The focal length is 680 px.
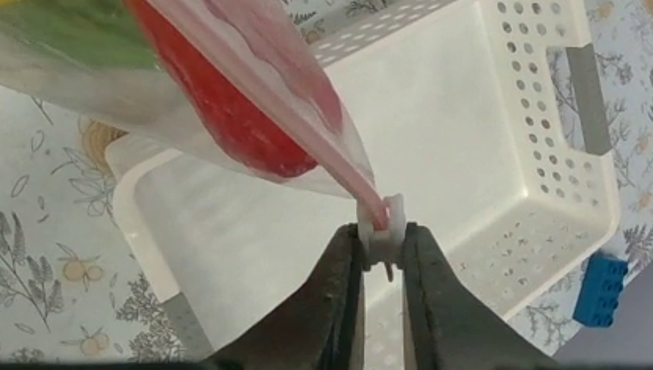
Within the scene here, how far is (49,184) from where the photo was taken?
36.8 cm

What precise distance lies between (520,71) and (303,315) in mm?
412

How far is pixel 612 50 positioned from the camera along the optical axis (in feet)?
1.794

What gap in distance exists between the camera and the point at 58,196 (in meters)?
0.372

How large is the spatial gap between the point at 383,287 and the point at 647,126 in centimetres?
56.4

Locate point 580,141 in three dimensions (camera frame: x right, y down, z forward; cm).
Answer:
(18.5, -3.2, 48.0)

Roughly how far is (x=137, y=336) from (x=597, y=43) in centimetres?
41.0

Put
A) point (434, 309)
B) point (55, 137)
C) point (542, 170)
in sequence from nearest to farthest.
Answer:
point (434, 309)
point (55, 137)
point (542, 170)

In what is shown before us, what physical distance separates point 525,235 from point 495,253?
0.027 meters

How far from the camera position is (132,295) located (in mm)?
406

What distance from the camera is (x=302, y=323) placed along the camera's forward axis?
0.297 feet

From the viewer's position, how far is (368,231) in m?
0.135

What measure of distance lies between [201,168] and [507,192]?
0.247 metres

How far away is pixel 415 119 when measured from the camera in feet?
1.528

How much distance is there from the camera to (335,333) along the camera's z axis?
90 millimetres

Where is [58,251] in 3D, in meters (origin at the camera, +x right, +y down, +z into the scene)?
(-0.142, 0.035, 0.380)

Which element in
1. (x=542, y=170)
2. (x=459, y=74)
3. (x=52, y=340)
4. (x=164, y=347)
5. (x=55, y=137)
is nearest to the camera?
(x=55, y=137)

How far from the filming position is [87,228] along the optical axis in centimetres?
38.3

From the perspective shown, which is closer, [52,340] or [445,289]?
[445,289]

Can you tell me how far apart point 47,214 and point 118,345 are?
0.298ft

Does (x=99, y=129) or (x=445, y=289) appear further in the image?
(x=99, y=129)

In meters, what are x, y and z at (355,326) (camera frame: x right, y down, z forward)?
(0.004, 0.018, 0.088)

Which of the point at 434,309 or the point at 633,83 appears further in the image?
the point at 633,83
